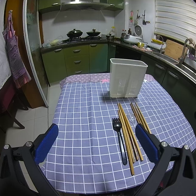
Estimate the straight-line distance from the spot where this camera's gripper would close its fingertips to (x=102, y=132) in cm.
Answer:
16.9

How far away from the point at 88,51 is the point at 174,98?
5.146 ft

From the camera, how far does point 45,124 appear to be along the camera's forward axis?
1089mm

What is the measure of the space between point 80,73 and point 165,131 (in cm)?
180.9

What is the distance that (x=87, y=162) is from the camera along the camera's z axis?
205mm

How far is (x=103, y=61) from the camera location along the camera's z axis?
185.8 centimetres

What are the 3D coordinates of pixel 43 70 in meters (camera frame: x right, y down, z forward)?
(-0.964, -0.484, 1.372)

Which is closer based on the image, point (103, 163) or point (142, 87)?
point (103, 163)

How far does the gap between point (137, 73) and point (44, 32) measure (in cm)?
212.9

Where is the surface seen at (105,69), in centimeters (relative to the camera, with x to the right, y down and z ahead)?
(16.8, -63.6, 201.0)

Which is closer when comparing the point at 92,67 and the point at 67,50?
the point at 67,50

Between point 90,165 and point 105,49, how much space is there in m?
1.88

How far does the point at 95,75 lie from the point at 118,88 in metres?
0.24

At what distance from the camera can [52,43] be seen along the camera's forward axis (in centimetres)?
138.8

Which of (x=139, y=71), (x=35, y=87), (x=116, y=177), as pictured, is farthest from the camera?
(x=35, y=87)

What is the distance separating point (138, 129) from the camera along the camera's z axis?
0.327 feet

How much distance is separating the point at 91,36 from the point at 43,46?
0.98 metres

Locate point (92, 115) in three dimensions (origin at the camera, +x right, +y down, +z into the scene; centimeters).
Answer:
(-1.9, 6.4, 33.0)

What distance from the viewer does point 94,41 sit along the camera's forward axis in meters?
1.50

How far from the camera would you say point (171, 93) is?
0.72m

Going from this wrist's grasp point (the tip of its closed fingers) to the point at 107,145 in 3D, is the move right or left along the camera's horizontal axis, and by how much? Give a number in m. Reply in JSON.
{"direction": "right", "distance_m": 0.030}

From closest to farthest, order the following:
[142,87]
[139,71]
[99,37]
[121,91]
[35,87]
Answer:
[139,71], [121,91], [142,87], [35,87], [99,37]

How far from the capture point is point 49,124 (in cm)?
109.0

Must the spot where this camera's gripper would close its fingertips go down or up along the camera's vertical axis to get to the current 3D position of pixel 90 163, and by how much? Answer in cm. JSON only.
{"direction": "down", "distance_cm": 13.9}

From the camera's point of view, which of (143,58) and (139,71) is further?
(143,58)

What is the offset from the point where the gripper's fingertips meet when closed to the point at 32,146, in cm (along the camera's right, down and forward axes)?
(-5.5, 0.6, -7.2)

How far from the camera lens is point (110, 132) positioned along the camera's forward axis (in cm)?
28.1
